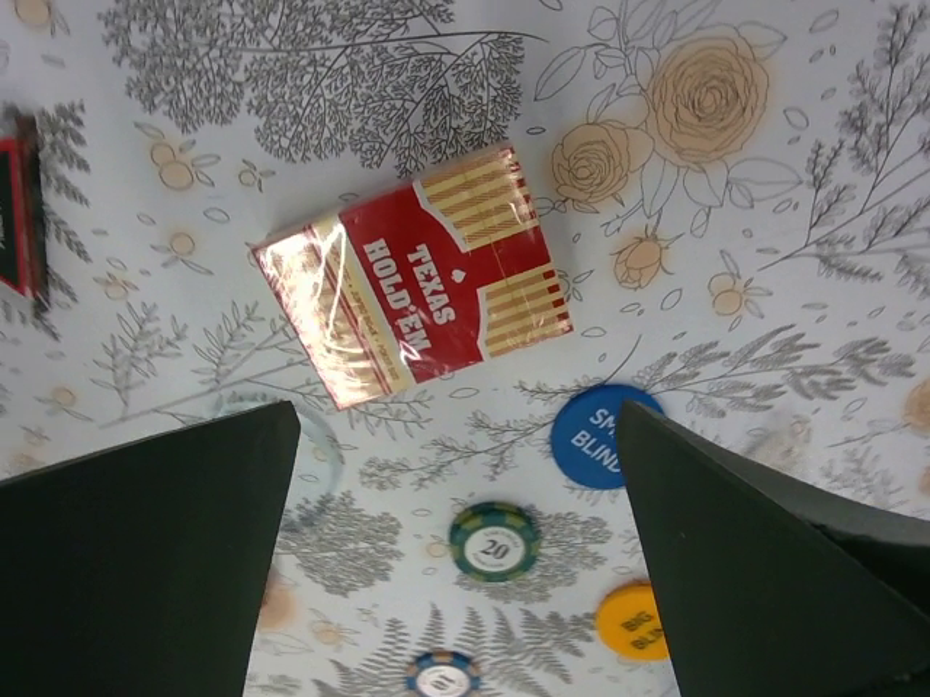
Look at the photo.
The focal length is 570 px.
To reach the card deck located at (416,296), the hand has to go left.
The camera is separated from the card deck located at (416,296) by 0.190m.
